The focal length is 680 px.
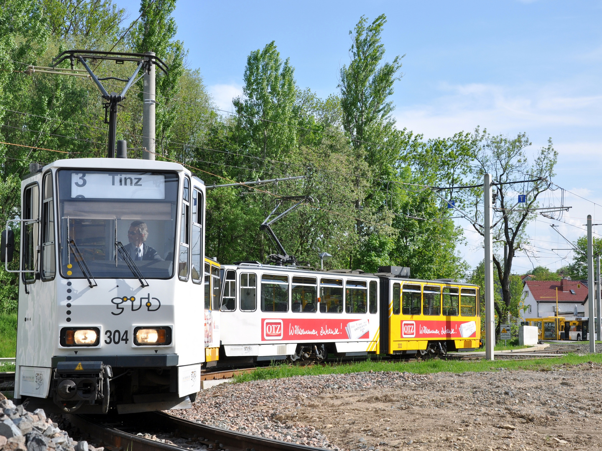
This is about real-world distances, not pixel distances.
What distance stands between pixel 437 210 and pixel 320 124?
1049 cm

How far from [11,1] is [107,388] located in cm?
2394

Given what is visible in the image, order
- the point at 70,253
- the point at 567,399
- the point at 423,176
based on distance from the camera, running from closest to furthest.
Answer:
the point at 70,253 < the point at 567,399 < the point at 423,176

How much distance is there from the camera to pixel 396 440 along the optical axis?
7.75m

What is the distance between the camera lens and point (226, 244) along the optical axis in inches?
1395

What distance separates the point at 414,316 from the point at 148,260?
16.5 metres

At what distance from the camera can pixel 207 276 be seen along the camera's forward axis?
16014 millimetres

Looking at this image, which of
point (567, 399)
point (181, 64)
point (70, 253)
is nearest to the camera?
point (70, 253)

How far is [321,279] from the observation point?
1988cm

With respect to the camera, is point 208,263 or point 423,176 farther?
point 423,176

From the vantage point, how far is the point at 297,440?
793 centimetres

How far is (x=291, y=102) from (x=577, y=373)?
983 inches

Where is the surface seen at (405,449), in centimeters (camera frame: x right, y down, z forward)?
(111, 238, 722)

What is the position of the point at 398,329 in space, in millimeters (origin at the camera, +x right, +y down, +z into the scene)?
(3208, 3427, 22393)

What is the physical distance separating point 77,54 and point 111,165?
1058 cm

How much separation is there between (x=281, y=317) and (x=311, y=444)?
36.3 feet

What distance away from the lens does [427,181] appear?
44.2 meters

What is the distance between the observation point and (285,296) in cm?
1883

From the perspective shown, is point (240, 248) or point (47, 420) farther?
point (240, 248)

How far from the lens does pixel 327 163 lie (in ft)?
112

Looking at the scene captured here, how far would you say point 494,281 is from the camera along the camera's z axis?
5763 cm

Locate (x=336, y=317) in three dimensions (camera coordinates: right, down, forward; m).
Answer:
(1.06, 2.76, 20.42)
